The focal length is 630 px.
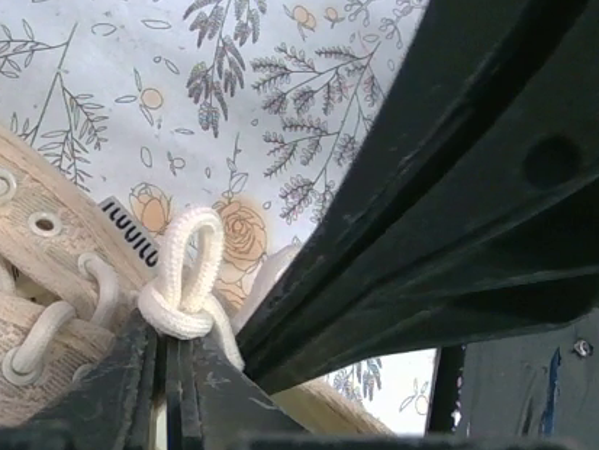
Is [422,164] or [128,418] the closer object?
[128,418]

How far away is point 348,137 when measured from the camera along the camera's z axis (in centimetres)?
30.9

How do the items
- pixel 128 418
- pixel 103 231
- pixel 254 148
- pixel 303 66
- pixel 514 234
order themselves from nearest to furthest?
pixel 128 418, pixel 514 234, pixel 103 231, pixel 254 148, pixel 303 66

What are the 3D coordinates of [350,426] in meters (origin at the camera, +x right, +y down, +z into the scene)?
(0.013, 0.056, 0.179)

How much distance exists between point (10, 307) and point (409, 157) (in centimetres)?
9.0

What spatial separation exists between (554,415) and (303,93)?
20.4 centimetres

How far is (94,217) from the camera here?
0.160 metres

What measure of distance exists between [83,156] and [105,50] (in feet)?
0.156

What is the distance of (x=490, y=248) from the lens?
0.431 feet

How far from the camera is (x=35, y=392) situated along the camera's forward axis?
12.8cm

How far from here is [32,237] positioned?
0.144 meters

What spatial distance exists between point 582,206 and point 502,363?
21.0 cm

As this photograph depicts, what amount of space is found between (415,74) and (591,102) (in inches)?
1.15

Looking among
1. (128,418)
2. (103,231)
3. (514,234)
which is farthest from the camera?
(103,231)

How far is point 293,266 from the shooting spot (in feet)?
0.436

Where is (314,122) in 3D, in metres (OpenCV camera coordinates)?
(0.005, -0.047, 0.298)

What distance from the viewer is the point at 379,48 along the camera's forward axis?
33.8 cm

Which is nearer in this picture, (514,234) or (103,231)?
(514,234)

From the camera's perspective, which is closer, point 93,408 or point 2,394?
point 93,408

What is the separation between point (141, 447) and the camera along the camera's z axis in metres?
0.067

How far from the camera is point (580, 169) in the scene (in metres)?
0.099

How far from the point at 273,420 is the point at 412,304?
60mm

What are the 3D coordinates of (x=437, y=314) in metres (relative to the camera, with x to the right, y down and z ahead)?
(0.030, 0.020, 0.148)
